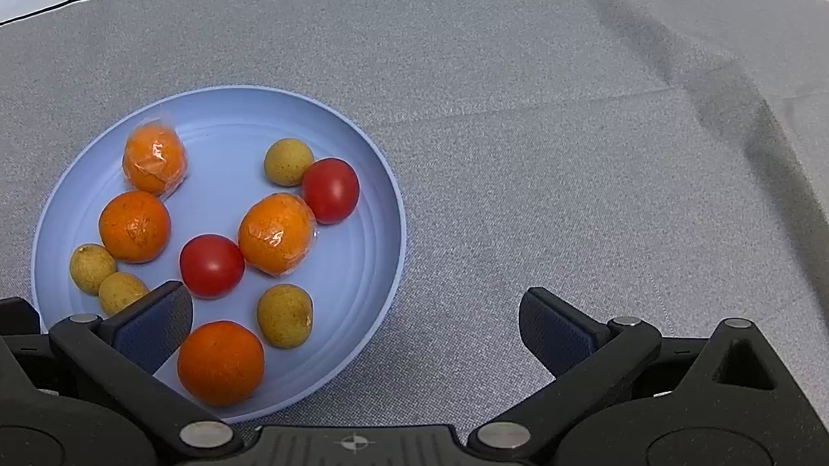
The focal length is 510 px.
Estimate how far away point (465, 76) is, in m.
0.343
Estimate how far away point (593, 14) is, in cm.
37.9
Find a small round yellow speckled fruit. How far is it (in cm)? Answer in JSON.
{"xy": [284, 309], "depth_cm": 21.9}
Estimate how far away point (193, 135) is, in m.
0.302
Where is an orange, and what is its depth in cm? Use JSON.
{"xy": [133, 222], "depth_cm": 23.8}
